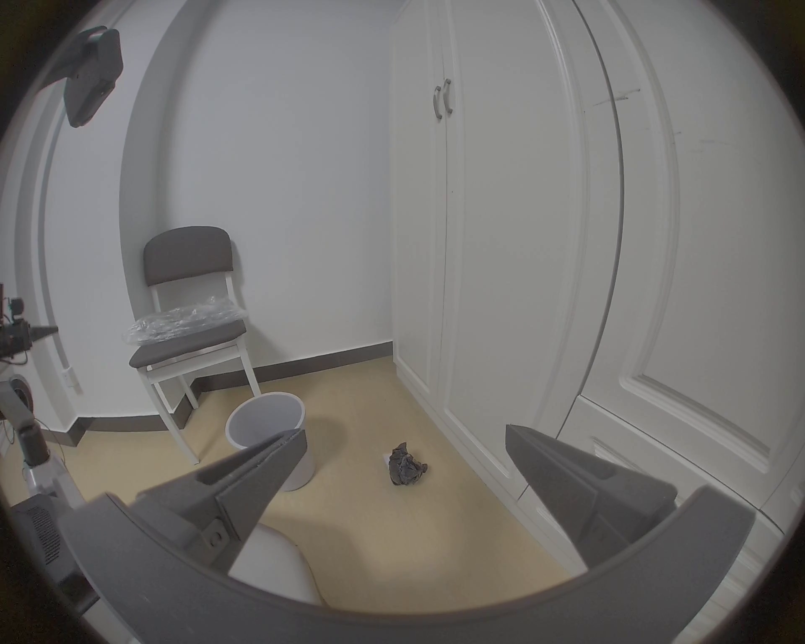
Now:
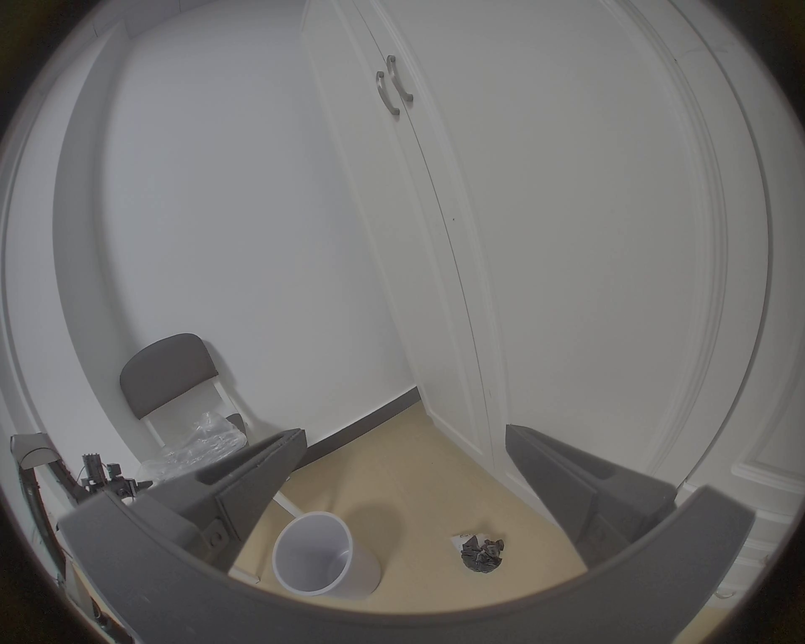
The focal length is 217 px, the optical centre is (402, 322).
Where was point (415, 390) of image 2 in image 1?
[390, 344]
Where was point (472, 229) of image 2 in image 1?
[461, 200]
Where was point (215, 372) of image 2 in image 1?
[230, 268]
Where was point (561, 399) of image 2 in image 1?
[491, 320]
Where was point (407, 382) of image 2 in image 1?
[385, 335]
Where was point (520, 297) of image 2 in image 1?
[477, 245]
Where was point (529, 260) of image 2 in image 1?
[486, 221]
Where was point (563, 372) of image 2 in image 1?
[494, 297]
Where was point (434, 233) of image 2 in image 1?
[439, 201]
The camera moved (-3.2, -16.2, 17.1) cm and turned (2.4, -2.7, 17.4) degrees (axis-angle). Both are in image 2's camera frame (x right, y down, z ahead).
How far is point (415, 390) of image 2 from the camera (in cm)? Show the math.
In image 1: (390, 344)
Lens distortion: small
Without the rotation = (390, 344) rotated by (-2.4, 2.7, -17.4) degrees = (409, 354)
Parallax in y = 354 − 390 = -36 px
Pixels from centre = 354 − 322 = 32 px
Depth = (focal length × move down − pixels from centre × move ahead) / parallax = (217 × (-16.2) − 32 × 17.1) / (-36) = (-3515.4 − 547.2) / (-36) = -4062.6 / (-36) = 112.8 cm
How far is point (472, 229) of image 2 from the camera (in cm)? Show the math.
In image 1: (461, 200)
Lens distortion: too large to triangulate
Estimated depth ≈ 29.8 cm
